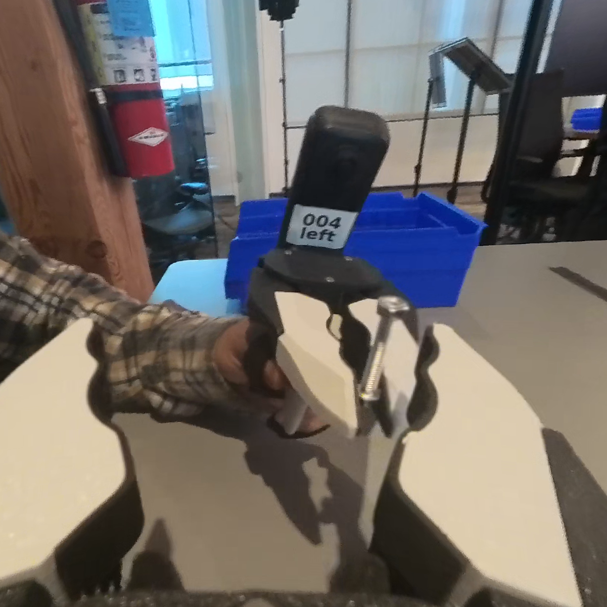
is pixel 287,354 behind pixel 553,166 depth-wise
No
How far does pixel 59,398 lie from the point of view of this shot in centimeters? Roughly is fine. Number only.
8
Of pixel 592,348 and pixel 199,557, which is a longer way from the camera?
pixel 592,348
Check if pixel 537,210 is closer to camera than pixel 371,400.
No
